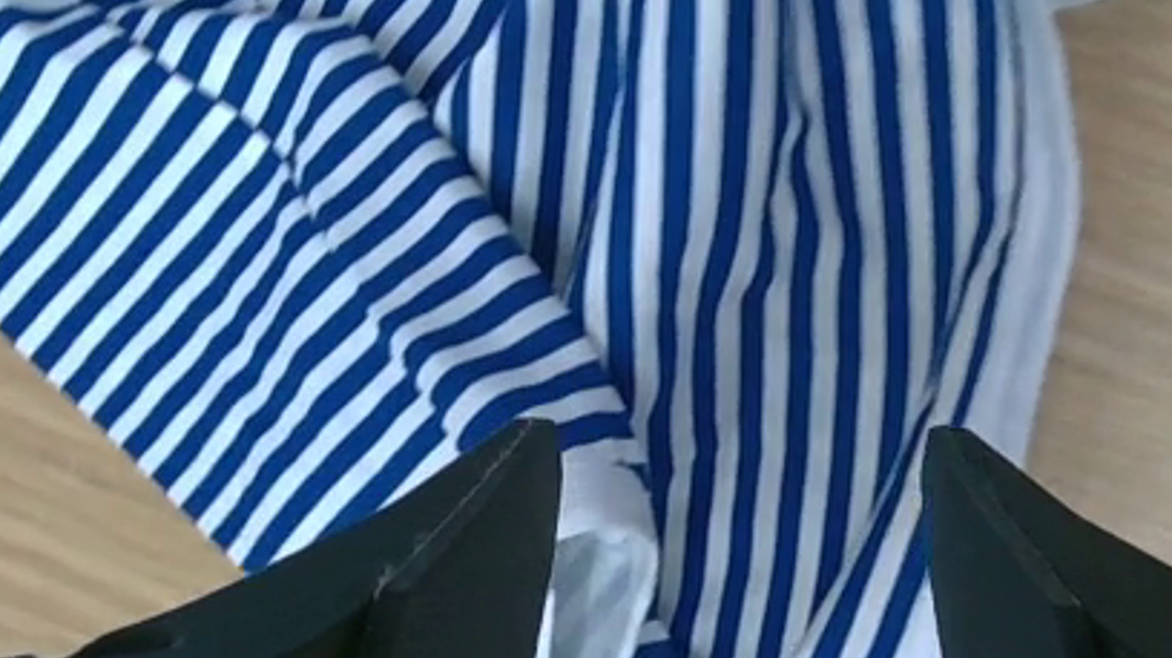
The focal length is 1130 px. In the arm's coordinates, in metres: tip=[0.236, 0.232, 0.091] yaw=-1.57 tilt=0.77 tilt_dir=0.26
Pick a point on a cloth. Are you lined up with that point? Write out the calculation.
Cloth: pixel (389, 41)
Going straight down, the gripper lands at: (828, 359)
Error right in the image ≈ -0.091 m
Error up in the image ≈ 0.061 m
Image right, in the arm's axes = (cos(yaw), sin(yaw)) = (cos(-1.57), sin(-1.57)) = (0.001, -1.000)
Image up, in the arm's axes = (-sin(yaw), cos(yaw)) = (1.000, 0.001)
Move = error right × image right + error up × image up = -0.091 × (0.001, -1.000) + 0.061 × (1.000, 0.001) = (0.061, 0.091) m
Goal = tip + move = (0.236, 0.232) + (0.061, 0.091) = (0.297, 0.323) m
Distance to move = √(0.061² + 0.091²) = 0.110 m
Lined up (within 0.02 m)? 0.110 ≥ 0.02, so no
